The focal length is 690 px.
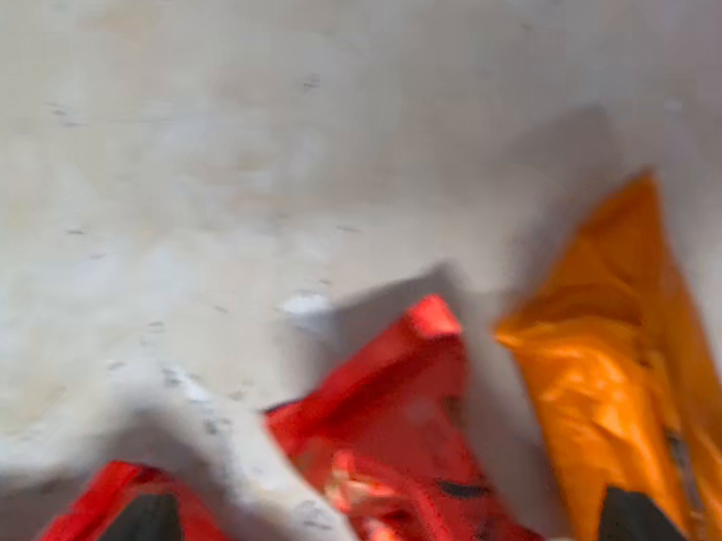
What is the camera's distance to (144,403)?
20.6 cm

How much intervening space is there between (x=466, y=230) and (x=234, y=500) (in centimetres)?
9.6

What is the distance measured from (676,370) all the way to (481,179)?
64mm

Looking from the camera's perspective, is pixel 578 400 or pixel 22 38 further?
pixel 22 38

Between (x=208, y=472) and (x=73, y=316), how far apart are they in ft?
0.19

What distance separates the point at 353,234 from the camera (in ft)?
0.64

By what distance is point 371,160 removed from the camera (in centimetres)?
19.4

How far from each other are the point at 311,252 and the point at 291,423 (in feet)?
0.15

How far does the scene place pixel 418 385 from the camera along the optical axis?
177 mm

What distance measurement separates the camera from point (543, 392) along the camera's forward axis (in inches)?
6.85

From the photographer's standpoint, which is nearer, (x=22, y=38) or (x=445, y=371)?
(x=445, y=371)

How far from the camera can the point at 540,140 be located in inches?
7.45

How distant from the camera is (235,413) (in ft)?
0.67

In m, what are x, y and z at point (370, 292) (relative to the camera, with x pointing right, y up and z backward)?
(0.003, -0.004, -0.197)

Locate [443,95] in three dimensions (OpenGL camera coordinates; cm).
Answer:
(2.3, 4.7, -19.1)

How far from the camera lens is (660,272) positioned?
0.551 ft

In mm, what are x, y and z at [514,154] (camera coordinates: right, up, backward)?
(43, 31, -190)

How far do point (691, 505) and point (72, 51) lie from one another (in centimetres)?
19.9

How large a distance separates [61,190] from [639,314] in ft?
0.53

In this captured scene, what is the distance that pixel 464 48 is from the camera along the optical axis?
0.621 ft
